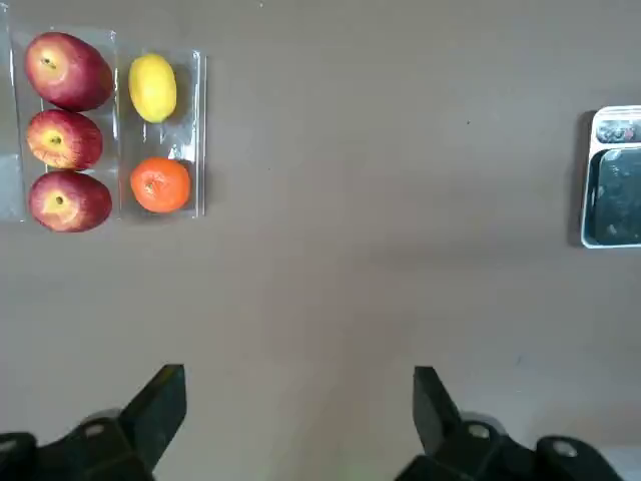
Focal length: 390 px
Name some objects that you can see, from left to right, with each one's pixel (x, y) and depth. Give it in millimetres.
1. clear plastic tray: [12, 204]; 461 mm
2. red apple: [58, 138]; 425 mm
3. red apple: [60, 200]; 439 mm
4. red apple: [65, 70]; 403 mm
5. clear plastic tray: [127, 139]; 541 mm
6. yellow lemon: [152, 82]; 473 mm

